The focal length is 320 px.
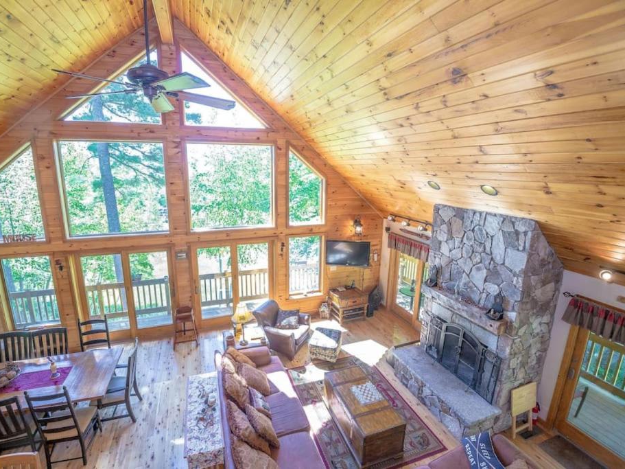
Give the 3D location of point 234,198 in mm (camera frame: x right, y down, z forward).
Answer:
(-1561, -720, 6233)

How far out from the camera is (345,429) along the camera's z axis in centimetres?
381

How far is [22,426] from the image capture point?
3291 mm

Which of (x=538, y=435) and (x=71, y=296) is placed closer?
(x=538, y=435)

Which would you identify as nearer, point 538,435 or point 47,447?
point 47,447

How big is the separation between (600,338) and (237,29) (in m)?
5.70

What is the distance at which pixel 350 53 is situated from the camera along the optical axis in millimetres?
2768

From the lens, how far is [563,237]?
3617mm

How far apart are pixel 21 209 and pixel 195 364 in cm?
386

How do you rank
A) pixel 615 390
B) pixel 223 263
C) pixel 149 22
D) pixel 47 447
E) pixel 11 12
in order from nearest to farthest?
pixel 11 12 < pixel 47 447 < pixel 615 390 < pixel 149 22 < pixel 223 263

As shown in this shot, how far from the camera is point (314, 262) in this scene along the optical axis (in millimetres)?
7168

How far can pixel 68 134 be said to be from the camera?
197 inches

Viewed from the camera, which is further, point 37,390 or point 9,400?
point 37,390

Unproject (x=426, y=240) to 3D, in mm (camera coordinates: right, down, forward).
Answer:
(2095, 115, 5984)

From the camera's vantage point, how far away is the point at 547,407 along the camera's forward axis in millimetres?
4402

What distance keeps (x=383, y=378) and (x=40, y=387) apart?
4.61 metres

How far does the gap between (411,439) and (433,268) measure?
2.50 metres

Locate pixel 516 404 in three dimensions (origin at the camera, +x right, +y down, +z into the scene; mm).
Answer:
(2624, 2184, 4212)

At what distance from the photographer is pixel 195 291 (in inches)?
245

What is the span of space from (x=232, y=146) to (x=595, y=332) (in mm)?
5944

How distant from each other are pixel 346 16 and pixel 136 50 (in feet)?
14.4

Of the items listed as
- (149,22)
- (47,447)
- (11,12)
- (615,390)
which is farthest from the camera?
(149,22)

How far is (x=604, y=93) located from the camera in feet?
5.93
